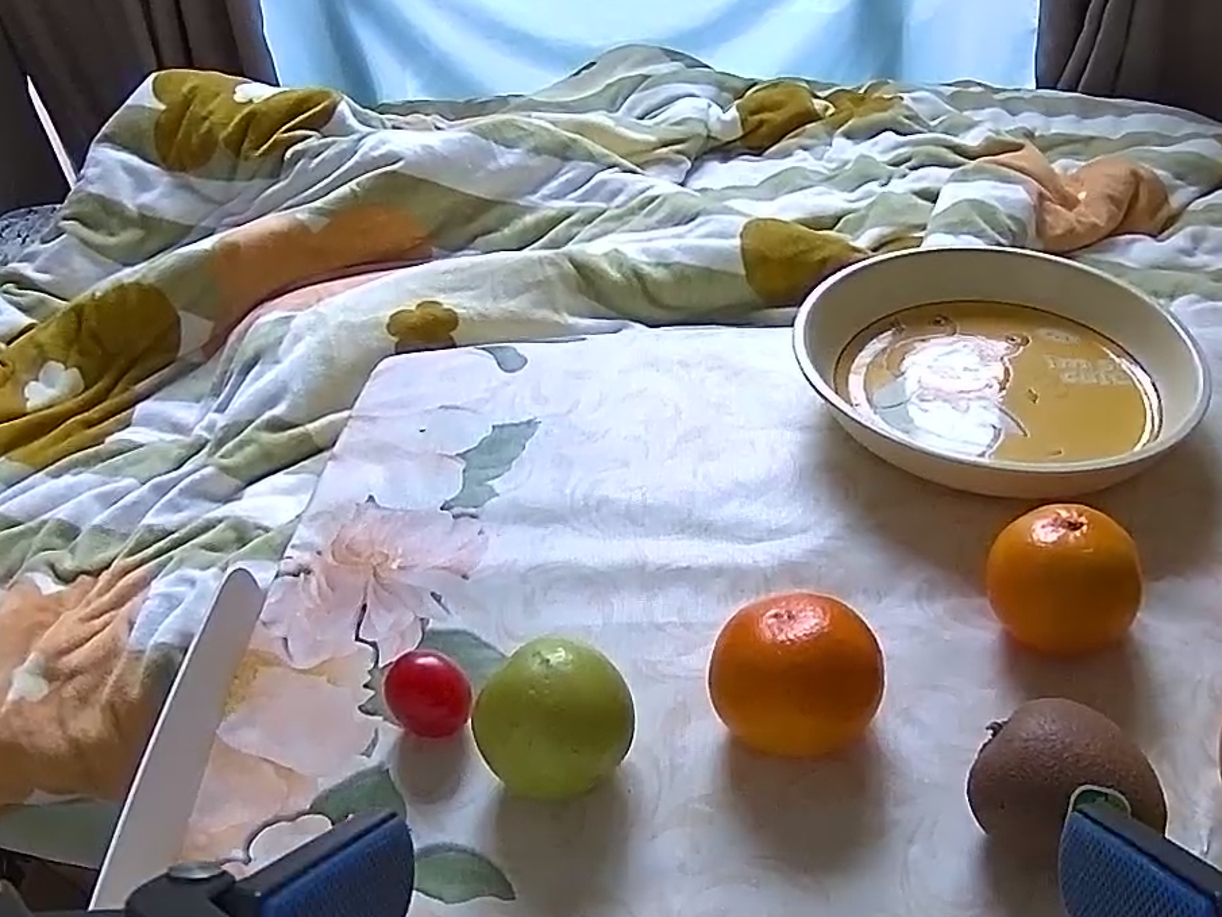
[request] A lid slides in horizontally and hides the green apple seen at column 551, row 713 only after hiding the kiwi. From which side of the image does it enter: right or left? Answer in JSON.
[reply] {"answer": "right"}
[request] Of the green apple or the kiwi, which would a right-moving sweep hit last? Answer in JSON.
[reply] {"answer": "the kiwi"}
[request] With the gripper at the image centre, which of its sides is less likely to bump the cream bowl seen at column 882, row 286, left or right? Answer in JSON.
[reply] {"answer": "left"}
